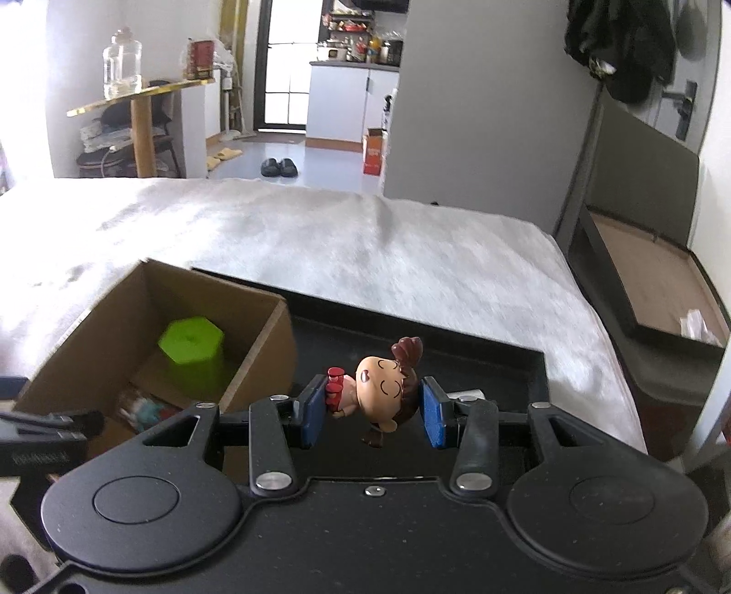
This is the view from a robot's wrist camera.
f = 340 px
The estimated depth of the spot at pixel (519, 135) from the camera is 47 inches.
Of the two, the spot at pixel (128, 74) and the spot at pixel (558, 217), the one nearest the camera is the spot at pixel (128, 74).
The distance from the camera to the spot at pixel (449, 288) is 16 inches.
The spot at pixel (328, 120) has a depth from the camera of 86 inches.
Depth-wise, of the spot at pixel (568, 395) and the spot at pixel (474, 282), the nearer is the spot at pixel (568, 395).
